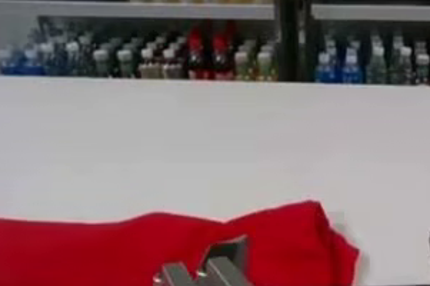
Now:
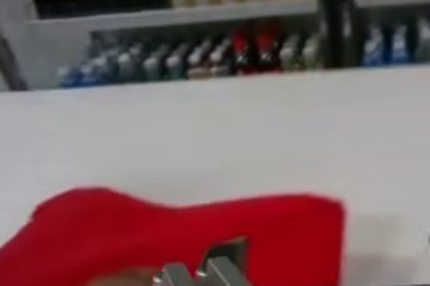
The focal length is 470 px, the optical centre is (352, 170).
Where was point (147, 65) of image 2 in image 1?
[97, 56]
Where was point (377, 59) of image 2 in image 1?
[330, 71]
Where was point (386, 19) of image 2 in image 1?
[340, 32]
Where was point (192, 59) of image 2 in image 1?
[144, 54]
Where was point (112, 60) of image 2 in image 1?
[59, 47]
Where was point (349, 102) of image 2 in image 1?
[287, 114]
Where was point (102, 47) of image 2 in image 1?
[49, 33]
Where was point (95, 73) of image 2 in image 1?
[40, 59]
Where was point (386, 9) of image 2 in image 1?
[341, 23]
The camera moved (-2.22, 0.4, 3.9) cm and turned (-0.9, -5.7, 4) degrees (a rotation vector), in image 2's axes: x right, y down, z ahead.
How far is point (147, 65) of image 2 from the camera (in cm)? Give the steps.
In image 1: (97, 56)
Lens distortion: small
Corrected for the turn = (97, 56) rotated by (0.9, 5.7, -4) degrees = (147, 69)
Disparity in y = 69 - 65 = 4 px, too small to triangulate
Estimated depth ≈ 141.3 cm
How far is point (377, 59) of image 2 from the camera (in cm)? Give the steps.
In image 1: (330, 71)
Lens distortion: small
Corrected for the turn = (330, 71) rotated by (0.9, 5.7, -4) degrees = (370, 63)
Disparity in x = 370 - 377 = -7 px, too small to triangulate
Estimated depth ≈ 137.0 cm
